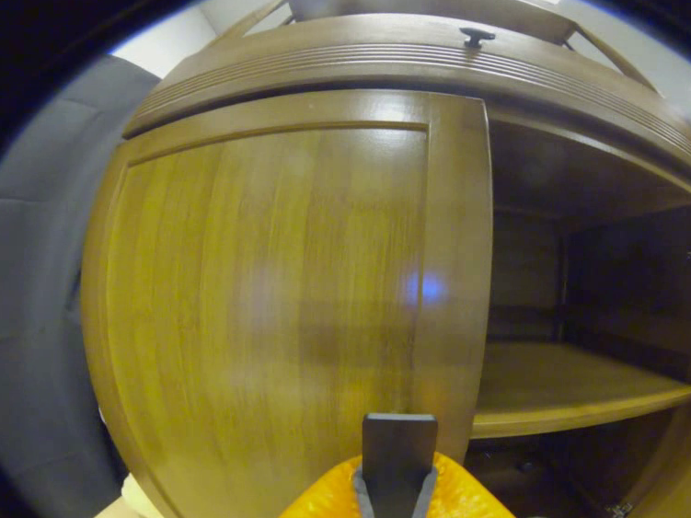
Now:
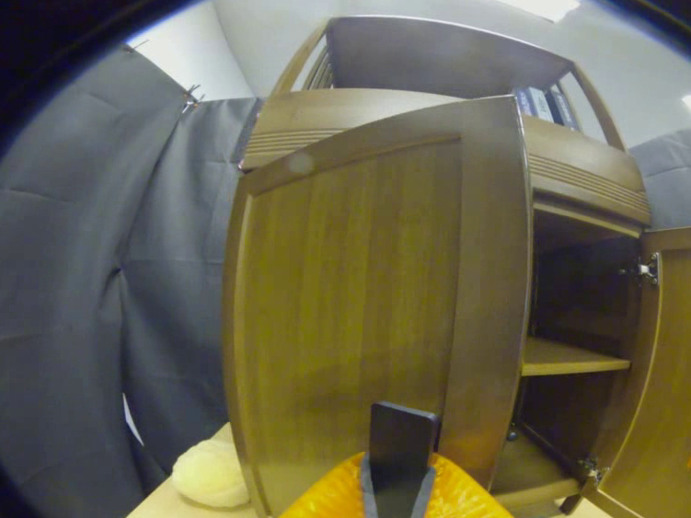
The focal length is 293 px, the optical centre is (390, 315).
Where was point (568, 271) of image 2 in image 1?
[613, 254]
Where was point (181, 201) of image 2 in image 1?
hidden
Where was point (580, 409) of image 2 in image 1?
[620, 446]
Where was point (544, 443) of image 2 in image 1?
[568, 478]
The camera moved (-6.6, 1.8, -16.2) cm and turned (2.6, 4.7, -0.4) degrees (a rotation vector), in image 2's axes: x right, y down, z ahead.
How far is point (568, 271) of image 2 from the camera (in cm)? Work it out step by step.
Match in image 1: (613, 254)
Lens distortion: too large to triangulate
Depth by eye ~ 53.9 cm
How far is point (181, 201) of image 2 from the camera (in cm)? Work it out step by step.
Match in image 1: hidden, so can't triangulate
Depth by eye ~ 79.2 cm
